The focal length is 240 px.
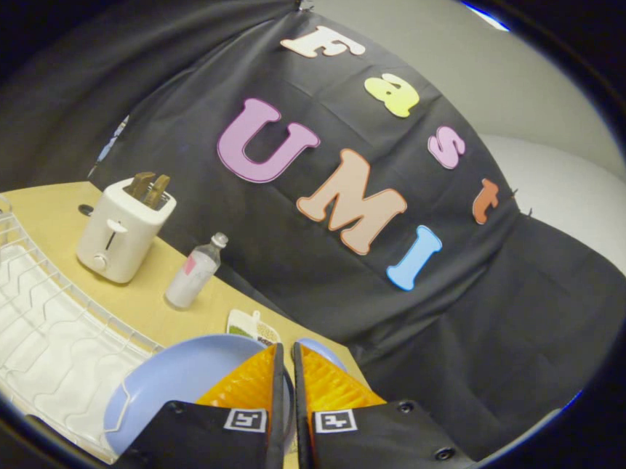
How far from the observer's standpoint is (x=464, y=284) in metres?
0.937

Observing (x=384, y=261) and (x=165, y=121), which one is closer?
(x=165, y=121)

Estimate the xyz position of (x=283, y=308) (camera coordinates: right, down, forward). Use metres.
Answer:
(-0.102, 0.305, 0.808)

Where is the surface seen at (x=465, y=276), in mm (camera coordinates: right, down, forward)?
(715, 207, 925)

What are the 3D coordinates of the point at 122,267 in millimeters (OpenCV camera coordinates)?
(-309, 55, 293)

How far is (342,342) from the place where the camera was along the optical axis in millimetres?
848

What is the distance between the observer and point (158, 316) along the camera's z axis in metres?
0.326

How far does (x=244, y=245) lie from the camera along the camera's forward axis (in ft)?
2.420

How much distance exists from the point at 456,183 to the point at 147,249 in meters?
1.065

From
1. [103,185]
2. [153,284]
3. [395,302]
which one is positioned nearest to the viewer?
[153,284]

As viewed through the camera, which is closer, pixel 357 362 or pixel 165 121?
pixel 165 121

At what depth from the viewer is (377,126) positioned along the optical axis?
74.2 centimetres

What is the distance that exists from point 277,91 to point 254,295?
80.2 cm

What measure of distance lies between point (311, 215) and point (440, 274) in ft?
2.054

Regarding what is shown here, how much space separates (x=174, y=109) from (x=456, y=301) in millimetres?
1446

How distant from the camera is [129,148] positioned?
0.552 metres

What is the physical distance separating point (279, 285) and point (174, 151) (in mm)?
620

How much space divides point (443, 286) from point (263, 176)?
0.871 meters

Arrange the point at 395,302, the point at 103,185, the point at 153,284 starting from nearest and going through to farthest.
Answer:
the point at 153,284, the point at 103,185, the point at 395,302

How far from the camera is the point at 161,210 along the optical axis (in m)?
0.351

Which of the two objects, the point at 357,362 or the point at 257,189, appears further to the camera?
the point at 357,362

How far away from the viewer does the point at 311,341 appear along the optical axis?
23.33 inches

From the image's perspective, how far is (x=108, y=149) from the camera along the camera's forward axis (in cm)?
52.3
